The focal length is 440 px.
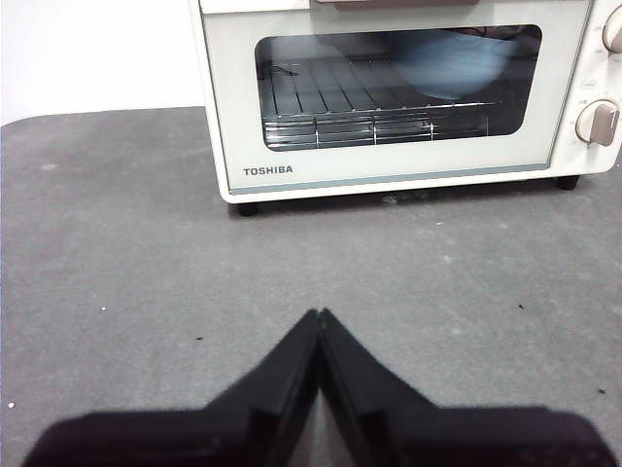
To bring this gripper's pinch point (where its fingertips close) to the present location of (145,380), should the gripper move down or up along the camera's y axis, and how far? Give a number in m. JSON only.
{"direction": "down", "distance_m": 0.055}

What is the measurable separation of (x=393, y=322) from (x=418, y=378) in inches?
1.80

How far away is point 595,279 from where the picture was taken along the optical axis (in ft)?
1.06

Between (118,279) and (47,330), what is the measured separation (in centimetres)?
5.8

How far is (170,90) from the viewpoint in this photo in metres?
0.68

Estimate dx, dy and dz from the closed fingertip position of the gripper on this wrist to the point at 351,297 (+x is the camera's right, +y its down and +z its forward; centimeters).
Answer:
(2.2, 1.5, 19.0)

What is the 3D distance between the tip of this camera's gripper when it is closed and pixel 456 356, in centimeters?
17.1

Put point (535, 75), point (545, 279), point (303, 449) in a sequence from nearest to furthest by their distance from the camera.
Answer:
point (303, 449)
point (545, 279)
point (535, 75)

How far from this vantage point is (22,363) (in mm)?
270

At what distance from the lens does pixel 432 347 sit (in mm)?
272

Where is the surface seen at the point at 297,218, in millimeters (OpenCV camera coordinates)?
(-19, -14, 404)

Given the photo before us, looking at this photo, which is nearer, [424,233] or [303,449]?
[303,449]

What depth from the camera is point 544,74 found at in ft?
1.16

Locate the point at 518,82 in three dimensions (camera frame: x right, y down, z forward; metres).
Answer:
(0.160, -0.122, 0.356)

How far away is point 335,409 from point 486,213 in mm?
349

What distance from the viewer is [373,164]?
0.39m

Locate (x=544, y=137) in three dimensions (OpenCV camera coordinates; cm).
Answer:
(19.7, -8.4, 38.7)

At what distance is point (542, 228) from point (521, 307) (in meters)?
0.11

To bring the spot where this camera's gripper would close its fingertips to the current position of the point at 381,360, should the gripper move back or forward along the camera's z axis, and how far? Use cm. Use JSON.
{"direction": "forward", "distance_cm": 14.2}

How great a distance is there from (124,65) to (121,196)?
302mm

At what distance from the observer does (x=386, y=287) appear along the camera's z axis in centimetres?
32.1

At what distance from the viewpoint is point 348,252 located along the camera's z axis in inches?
14.10

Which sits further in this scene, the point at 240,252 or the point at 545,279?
the point at 240,252

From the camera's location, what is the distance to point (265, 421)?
0.06m

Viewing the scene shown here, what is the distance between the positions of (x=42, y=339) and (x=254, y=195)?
0.18m

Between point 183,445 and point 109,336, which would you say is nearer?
point 183,445

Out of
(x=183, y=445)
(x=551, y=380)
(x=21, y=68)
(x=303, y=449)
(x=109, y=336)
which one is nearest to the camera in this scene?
(x=183, y=445)
